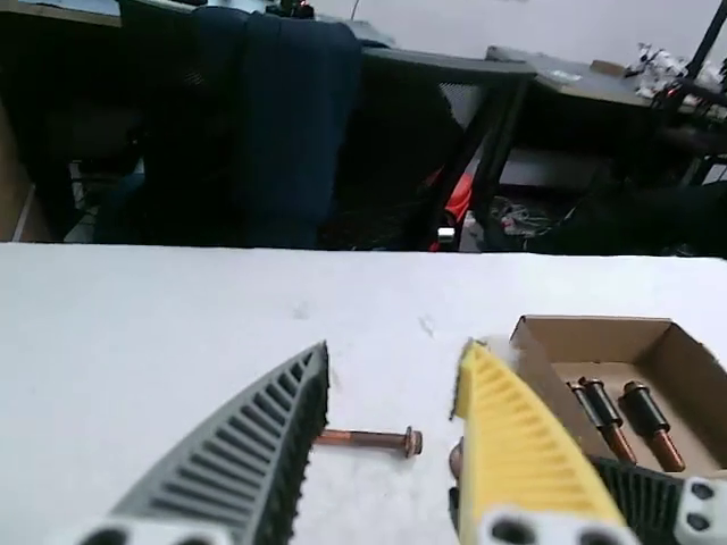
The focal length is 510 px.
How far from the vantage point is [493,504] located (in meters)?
0.079

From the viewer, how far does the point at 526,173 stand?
2.044 metres

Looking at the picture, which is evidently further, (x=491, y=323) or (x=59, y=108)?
(x=59, y=108)

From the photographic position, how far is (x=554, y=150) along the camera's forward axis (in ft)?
6.588

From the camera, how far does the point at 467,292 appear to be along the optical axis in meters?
0.484

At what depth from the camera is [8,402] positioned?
12.13 inches

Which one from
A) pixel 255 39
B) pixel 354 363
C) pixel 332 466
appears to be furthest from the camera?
pixel 255 39

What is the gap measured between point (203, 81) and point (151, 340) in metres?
0.245

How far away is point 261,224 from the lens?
0.509 meters

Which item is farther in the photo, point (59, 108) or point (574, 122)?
point (574, 122)

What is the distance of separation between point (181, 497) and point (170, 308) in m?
0.343

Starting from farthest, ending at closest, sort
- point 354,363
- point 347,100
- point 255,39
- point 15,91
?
point 15,91 → point 347,100 → point 255,39 → point 354,363

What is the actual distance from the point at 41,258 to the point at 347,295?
0.255 meters

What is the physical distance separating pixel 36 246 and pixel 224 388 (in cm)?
23.1

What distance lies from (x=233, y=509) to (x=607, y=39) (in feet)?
7.663

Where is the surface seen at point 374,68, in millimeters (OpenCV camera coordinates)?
(9, -217, 543)

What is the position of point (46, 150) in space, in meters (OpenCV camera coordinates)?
(-0.687, -0.265, 1.105)

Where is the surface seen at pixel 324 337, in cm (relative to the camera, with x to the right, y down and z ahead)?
(-3.2, 5.0, 39.9)

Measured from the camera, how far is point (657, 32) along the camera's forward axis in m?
2.001

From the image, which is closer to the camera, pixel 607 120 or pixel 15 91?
pixel 15 91

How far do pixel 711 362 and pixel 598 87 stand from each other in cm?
150.5

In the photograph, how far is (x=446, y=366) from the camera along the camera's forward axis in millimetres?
395

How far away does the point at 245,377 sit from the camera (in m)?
0.353
